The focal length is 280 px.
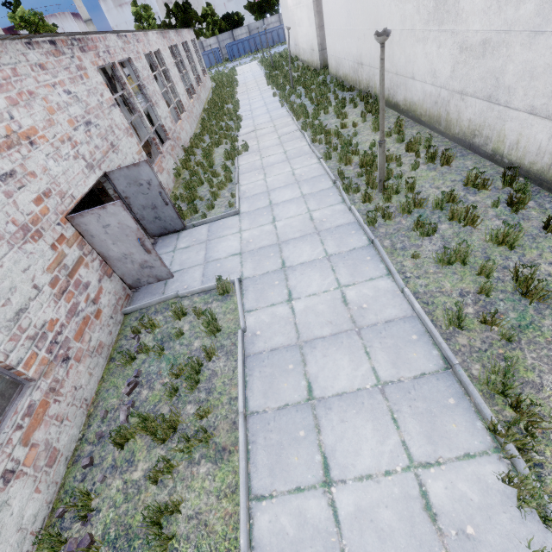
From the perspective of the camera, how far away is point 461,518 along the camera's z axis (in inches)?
111

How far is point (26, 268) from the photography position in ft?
14.6

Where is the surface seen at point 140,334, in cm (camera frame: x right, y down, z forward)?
(-291, 125, 590)

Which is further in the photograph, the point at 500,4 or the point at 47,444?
the point at 500,4

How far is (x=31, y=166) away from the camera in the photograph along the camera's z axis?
16.6 feet

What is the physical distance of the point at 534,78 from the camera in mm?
5492

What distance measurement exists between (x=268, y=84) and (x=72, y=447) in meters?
25.5

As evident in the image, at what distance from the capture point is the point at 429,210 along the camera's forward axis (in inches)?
251

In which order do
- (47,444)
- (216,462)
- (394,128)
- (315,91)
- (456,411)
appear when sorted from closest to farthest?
(456,411), (216,462), (47,444), (394,128), (315,91)

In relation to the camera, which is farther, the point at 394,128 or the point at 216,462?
the point at 394,128

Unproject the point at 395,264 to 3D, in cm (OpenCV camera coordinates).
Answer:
(237, -23, 548)

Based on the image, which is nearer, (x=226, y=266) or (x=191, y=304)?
(x=191, y=304)

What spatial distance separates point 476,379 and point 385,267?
2.43 metres

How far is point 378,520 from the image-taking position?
9.74 feet

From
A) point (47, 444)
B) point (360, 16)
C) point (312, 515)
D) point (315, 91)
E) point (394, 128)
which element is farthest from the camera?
point (315, 91)

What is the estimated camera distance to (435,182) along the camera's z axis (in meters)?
7.11

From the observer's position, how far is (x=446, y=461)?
318cm

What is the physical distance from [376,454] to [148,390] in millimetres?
3774

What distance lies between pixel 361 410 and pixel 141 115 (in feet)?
40.2

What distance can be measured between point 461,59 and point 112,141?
9748 mm

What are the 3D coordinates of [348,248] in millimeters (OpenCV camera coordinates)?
(1607, -606, 6160)

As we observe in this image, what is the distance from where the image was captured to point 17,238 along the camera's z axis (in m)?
4.44

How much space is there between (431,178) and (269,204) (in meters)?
4.49
